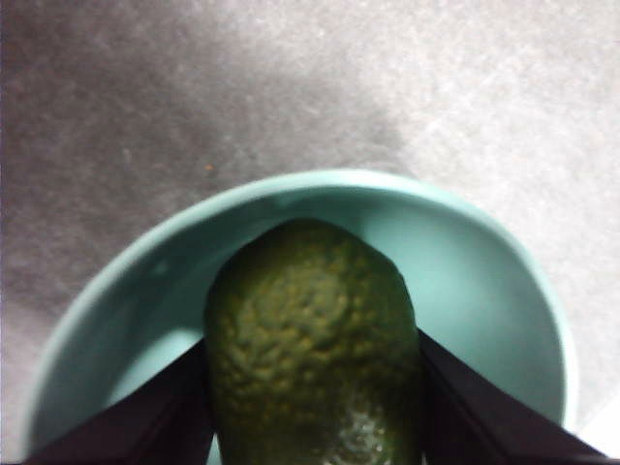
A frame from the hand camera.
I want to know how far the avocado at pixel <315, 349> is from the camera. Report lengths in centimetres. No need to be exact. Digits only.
9
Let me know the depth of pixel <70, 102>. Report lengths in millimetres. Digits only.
125
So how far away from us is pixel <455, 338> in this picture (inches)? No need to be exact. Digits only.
6
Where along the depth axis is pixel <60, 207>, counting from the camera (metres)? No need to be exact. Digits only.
0.13
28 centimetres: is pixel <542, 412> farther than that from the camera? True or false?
False
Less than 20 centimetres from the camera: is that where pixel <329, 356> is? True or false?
True
